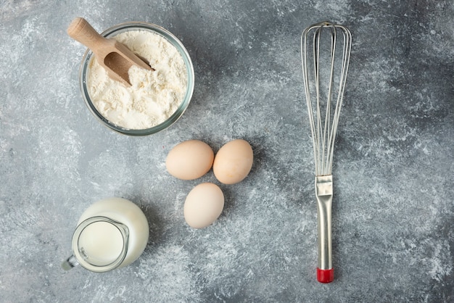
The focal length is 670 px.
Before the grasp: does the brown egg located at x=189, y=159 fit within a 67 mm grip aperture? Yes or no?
yes
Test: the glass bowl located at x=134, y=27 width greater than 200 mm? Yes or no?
no
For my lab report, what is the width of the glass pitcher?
108 mm
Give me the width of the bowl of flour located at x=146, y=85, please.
131 mm
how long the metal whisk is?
310 mm
